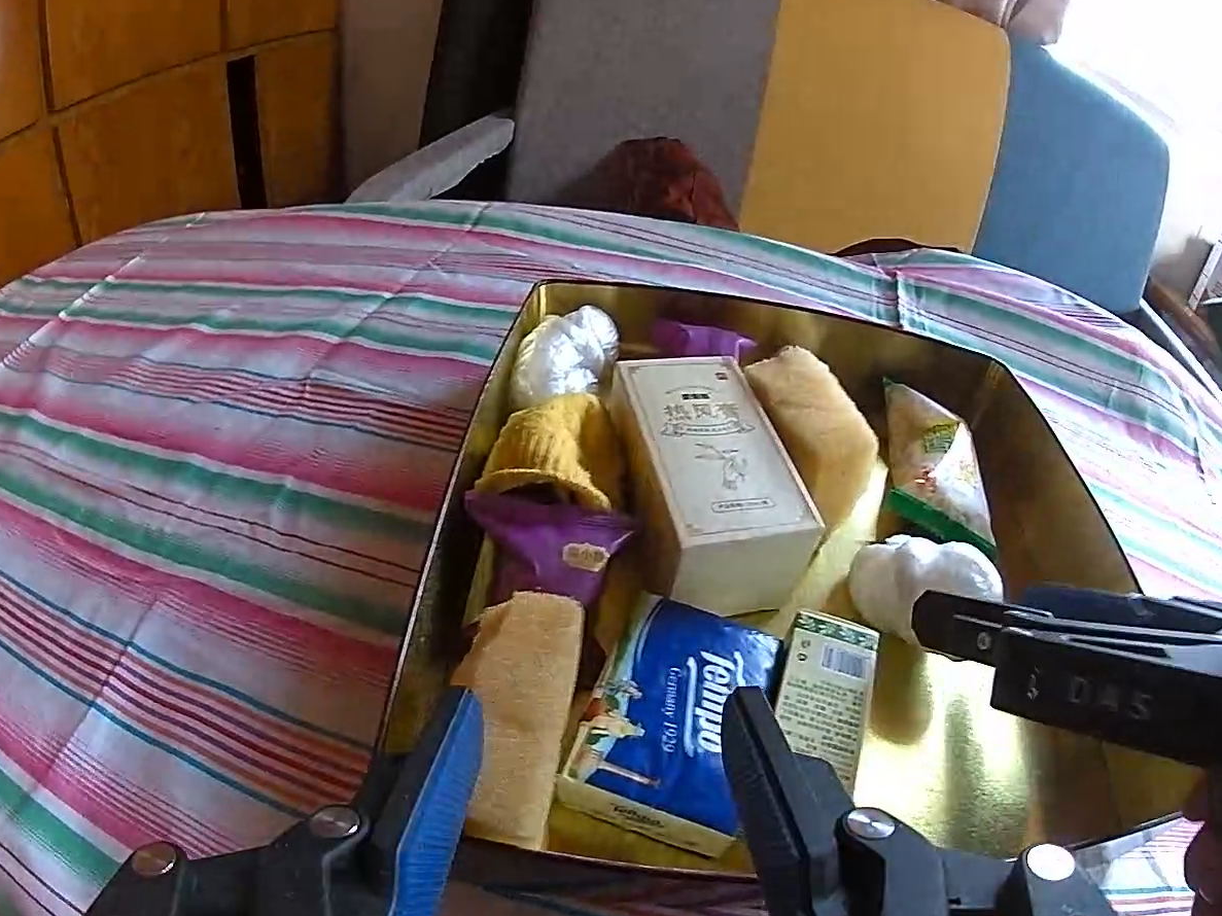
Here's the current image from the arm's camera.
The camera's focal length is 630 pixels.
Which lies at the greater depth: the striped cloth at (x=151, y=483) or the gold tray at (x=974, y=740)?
the striped cloth
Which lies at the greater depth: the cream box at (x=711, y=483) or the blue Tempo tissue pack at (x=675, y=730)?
the cream box
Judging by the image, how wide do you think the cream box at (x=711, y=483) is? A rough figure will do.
6 cm
